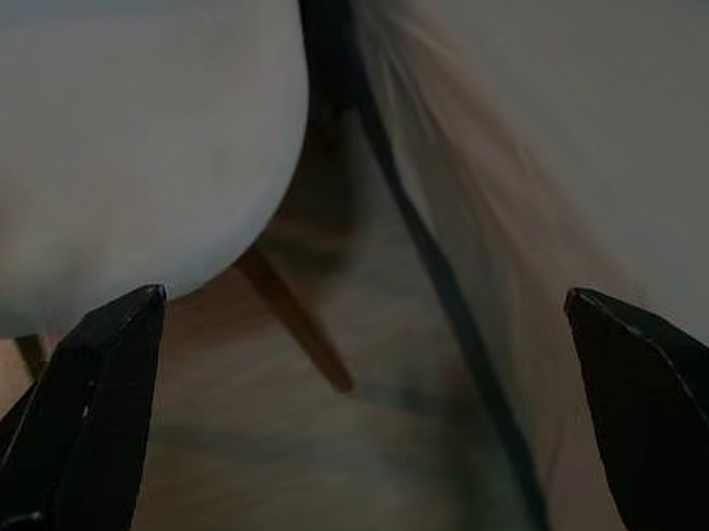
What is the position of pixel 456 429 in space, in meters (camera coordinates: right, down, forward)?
(0.116, 0.188, 0.816)

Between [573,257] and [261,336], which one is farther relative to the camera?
[261,336]

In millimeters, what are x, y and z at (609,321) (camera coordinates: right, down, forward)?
(36, 8, 99)

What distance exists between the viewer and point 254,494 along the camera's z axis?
0.81m

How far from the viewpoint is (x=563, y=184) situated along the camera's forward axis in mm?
392

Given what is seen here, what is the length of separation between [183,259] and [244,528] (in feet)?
1.55

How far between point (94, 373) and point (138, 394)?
0.02 metres

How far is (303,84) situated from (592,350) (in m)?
0.40

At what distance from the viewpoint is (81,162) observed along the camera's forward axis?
487 millimetres

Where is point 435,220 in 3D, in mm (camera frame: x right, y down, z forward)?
(71, -40, 606)

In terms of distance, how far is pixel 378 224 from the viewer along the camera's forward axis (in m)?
0.93

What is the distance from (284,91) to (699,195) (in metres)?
0.26

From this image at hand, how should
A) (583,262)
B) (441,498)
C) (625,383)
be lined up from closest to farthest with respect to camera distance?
1. (625,383)
2. (583,262)
3. (441,498)

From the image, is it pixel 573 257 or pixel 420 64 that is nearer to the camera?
pixel 573 257

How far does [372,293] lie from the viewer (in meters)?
0.88

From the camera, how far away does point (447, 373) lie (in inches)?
32.84

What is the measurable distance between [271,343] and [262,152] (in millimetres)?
454

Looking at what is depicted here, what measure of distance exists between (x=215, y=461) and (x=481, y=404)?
1.054ft

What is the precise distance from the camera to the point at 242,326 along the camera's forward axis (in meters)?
0.89

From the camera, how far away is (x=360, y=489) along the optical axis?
0.81 m

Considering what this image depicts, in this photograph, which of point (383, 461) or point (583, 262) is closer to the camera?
point (583, 262)

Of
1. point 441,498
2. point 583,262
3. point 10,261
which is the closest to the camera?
point 583,262

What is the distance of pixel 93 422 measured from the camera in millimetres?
75
